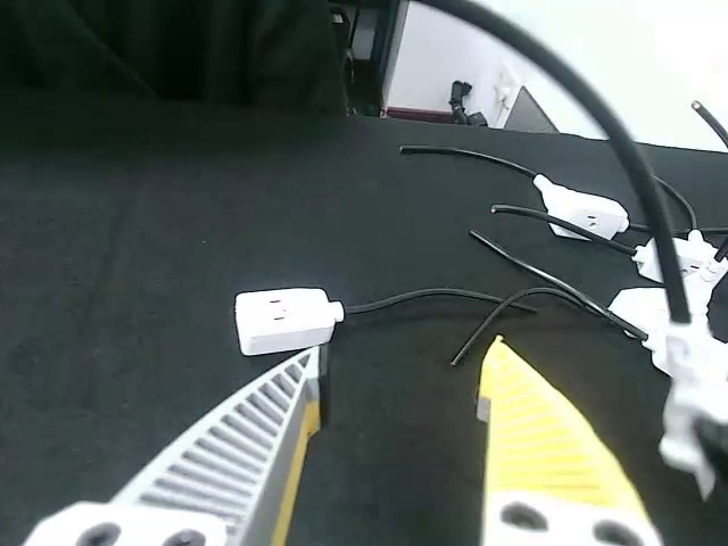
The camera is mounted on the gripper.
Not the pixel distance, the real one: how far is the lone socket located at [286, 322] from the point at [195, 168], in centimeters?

16.2

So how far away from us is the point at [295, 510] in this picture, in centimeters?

22.2

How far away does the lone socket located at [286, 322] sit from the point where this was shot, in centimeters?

26.6

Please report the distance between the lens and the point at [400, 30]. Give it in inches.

58.0

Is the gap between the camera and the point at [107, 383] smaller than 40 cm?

yes

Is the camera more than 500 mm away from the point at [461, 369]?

no

